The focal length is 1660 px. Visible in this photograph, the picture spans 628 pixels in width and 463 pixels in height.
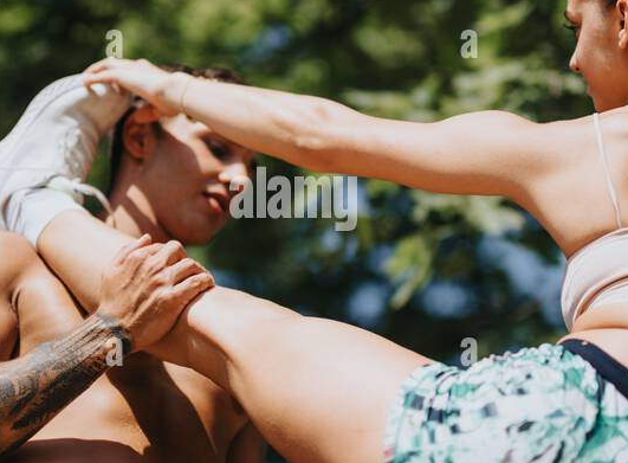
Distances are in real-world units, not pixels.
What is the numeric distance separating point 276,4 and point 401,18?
1734mm

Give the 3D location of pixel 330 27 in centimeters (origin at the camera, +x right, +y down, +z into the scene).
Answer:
(10, -122, 997)

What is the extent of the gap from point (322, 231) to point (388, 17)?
1.56 metres

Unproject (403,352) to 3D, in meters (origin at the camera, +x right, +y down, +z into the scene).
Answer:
(0.15, 0.21, 2.85)

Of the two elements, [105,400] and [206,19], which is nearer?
[105,400]

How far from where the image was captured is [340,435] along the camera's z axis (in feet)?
8.91

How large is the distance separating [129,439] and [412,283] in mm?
3814

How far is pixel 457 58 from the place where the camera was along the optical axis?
8.65m

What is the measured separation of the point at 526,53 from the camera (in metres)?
7.77

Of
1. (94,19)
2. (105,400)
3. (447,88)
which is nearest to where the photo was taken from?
(105,400)

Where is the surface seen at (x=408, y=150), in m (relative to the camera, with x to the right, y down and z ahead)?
(0.16, -0.14, 2.88)

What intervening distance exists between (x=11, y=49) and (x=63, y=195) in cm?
819

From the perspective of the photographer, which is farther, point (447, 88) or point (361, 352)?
point (447, 88)

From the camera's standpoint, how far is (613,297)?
8.99 feet

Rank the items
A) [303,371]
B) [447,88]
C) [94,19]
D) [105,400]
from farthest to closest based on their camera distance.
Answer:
[94,19] → [447,88] → [105,400] → [303,371]

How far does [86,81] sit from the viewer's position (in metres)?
3.74

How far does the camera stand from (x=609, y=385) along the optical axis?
104 inches

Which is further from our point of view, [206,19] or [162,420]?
[206,19]

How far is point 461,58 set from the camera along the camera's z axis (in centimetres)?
847

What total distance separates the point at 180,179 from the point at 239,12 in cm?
722

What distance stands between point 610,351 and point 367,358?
0.40 meters

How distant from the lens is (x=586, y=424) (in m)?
2.59

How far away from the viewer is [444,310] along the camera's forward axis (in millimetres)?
11216
